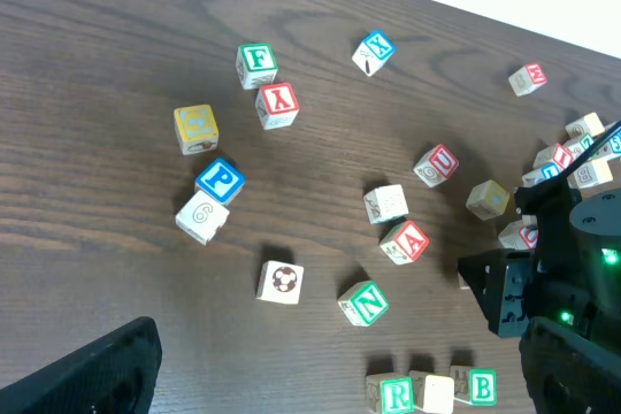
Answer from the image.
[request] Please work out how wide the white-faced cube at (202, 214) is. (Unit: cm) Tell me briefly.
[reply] The real width of the white-faced cube at (202, 214) is roughly 3.0 cm.
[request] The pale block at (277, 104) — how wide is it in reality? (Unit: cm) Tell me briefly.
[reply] For the pale block at (277, 104), the width is 3.8 cm.
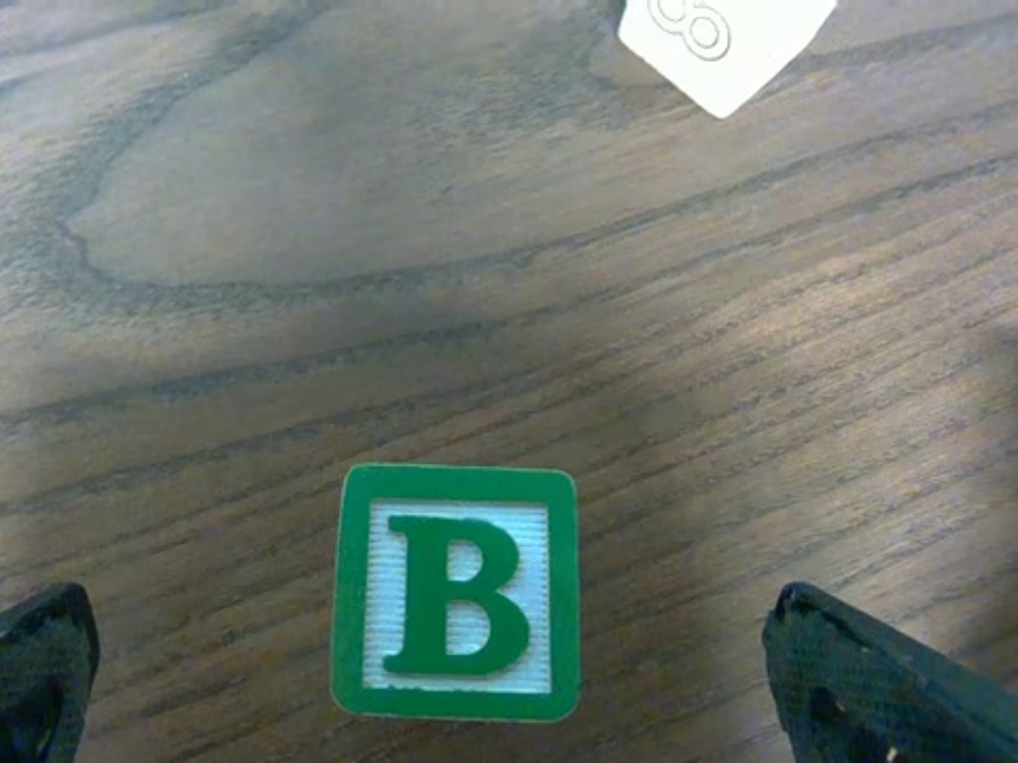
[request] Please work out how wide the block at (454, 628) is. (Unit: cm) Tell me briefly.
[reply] The real width of the block at (454, 628) is roughly 3.0 cm.
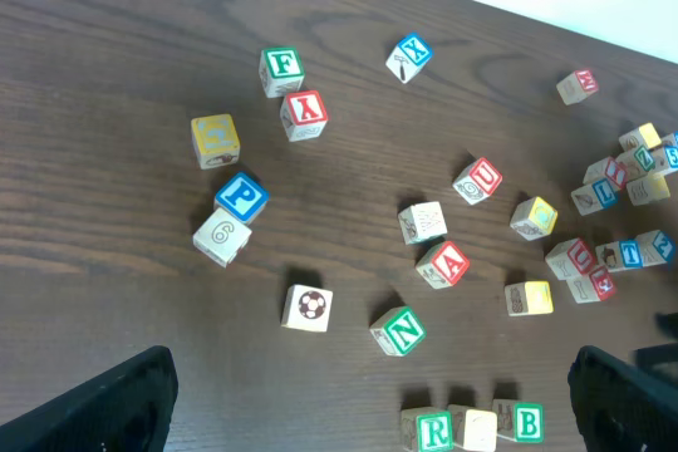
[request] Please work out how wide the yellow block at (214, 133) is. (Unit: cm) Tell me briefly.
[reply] The real width of the yellow block at (214, 133) is roughly 3.0 cm.
